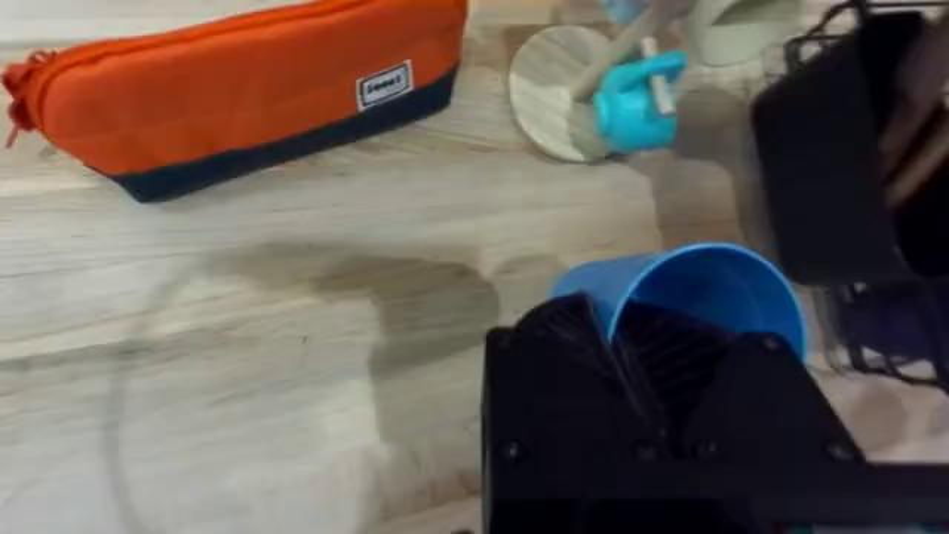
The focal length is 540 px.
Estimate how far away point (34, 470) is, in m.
0.297
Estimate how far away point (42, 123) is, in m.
0.256
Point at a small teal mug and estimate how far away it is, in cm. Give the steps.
Location: (633, 126)
Edges: (636, 61), (650, 149)
Span in the image = sqrt((650 - 636)^2 + (149 - 61)^2) = 89 px
True span: about 5.3 cm
Distance from the camera = focal length * true span / span in the image = 540 * 5.3 / 89 = 32.2 cm
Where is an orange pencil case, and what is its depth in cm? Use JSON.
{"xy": [186, 106], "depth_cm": 26.6}
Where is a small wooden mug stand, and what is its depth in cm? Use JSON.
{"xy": [565, 58], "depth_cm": 39.2}
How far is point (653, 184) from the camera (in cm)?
40.8
